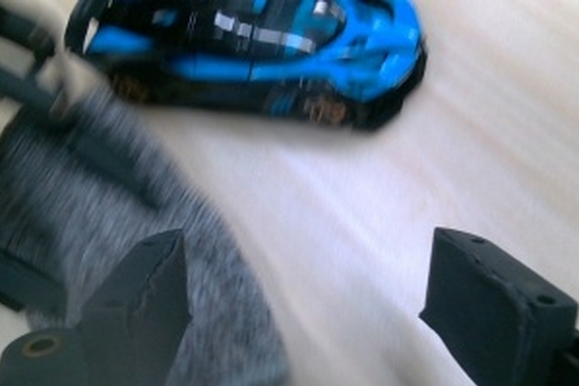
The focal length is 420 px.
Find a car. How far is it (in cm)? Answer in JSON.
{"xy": [308, 61], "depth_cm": 15.9}
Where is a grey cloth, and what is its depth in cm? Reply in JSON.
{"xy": [57, 216], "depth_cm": 15.0}
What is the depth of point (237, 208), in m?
0.169
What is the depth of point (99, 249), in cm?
14.9
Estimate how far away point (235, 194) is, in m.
0.172
